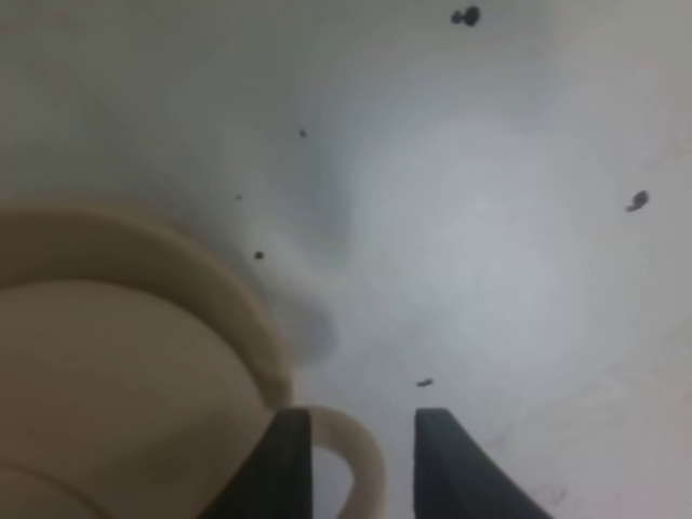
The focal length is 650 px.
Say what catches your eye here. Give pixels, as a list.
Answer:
- teapot [109, 378]

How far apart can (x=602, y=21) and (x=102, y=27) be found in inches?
4.28

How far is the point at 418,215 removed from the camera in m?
0.164

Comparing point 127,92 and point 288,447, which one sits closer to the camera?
point 288,447

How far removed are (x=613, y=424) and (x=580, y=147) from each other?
87 mm

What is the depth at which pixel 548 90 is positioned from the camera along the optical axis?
15.1 cm

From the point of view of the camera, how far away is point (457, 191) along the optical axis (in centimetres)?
16.1

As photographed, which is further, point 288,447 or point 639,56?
point 639,56

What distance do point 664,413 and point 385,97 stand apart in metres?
0.125

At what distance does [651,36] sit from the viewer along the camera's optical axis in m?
0.146

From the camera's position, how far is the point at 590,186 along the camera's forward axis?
16.2cm

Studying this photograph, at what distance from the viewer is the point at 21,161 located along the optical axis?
156 mm

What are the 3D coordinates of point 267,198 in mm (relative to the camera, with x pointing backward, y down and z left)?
(-161, -16, 21)

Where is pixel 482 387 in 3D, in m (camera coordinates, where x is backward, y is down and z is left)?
(-0.188, 0.035, -0.038)

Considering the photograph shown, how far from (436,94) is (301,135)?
0.033 meters

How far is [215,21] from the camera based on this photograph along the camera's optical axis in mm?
143

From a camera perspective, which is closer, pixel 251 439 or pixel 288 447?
pixel 288 447

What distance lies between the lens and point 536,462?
0.658 ft
